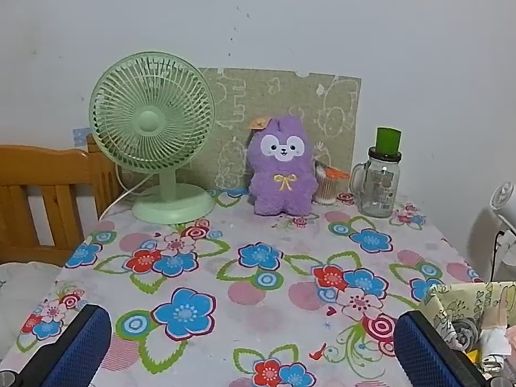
> Okay, and how long is the purple plush toy? Answer in centimetres. Format: JSON
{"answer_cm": 21.1}
> Locate a green lid and estimate the distance from the camera (centimetres). Format: JSON
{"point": [388, 141], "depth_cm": 64.5}
> Point to the green desk fan. Format: JSON
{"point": [158, 134]}
